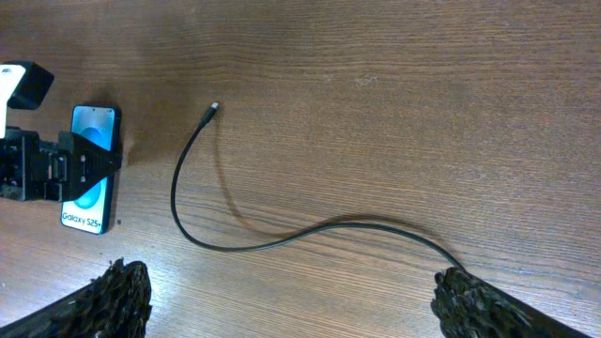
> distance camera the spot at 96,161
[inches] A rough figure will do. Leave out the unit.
13
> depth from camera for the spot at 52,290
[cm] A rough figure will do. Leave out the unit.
40
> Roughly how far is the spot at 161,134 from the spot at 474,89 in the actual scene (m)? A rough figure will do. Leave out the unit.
0.33
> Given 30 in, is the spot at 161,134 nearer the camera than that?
Yes
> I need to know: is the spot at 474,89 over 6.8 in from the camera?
Yes
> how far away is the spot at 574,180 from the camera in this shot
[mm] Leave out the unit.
239
